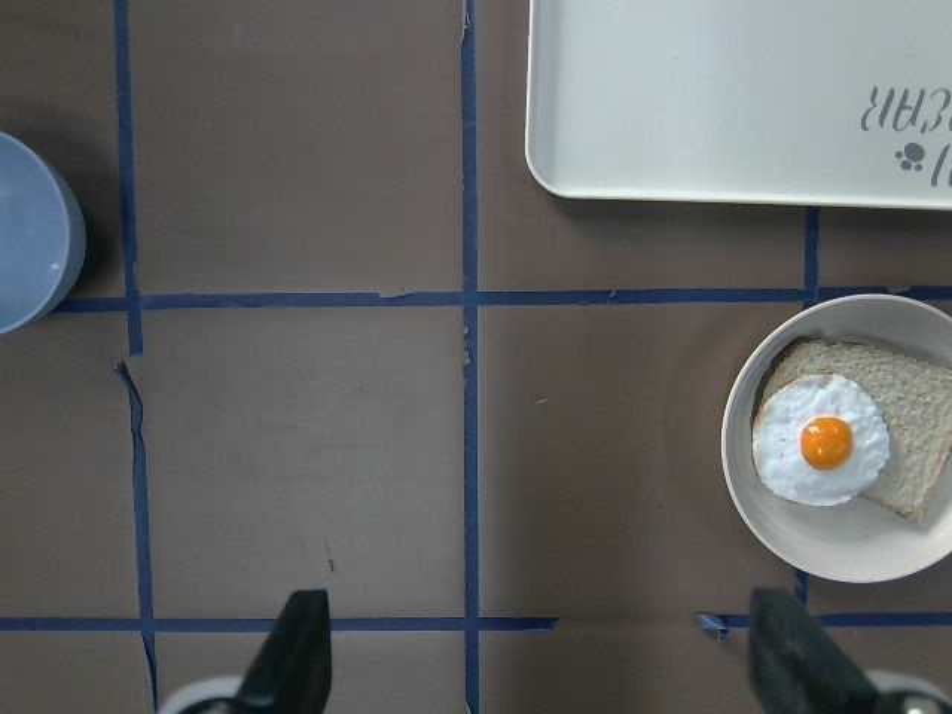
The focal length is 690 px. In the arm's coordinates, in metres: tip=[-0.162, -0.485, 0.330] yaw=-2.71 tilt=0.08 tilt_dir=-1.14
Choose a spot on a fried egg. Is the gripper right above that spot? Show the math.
Fried egg: pixel (821, 435)
Where the gripper would land: (501, 424)
Error right in the picture ~ 0.215 m
Error up in the picture ~ -0.007 m
Picture right, in the arm's axes = (cos(yaw), sin(yaw)) = (cos(-2.71), sin(-2.71)) = (-0.908, -0.418)
Picture up, in the arm's axes = (-sin(yaw), cos(yaw)) = (0.418, -0.908)
Move = error right * picture right + error up * picture up = 0.215 * (-0.908, -0.418) + (-0.007) * (0.418, -0.908) = (-0.198, -0.084) m
Goal = tip + move = (-0.162, -0.485) + (-0.198, -0.084) = (-0.360, -0.569) m
Distance to move = sqrt((-0.198)**2 + (-0.084)**2) = 0.215 m
Lined up (within 0.02 m)? 0.215 >= 0.02, so no
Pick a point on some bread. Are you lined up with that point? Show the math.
Bread: pixel (911, 390)
Where the gripper would land: (501, 424)
Error right in the picture ~ 0.284 m
Error up in the picture ~ 0.021 m
Picture right, in the arm's axes = (cos(yaw), sin(yaw)) = (cos(-2.71), sin(-2.71)) = (-0.908, -0.418)
Picture up, in the arm's axes = (-sin(yaw), cos(yaw)) = (0.418, -0.908)
Move = error right * picture right + error up * picture up = 0.284 * (-0.908, -0.418) + 0.021 * (0.418, -0.908) = (-0.249, -0.138) m
Goal = tip + move = (-0.162, -0.485) + (-0.249, -0.138) = (-0.411, -0.623) m
Distance to move = sqrt((-0.249)**2 + (-0.138)**2) = 0.285 m
Lined up (within 0.02 m)? 0.285 >= 0.02, so no
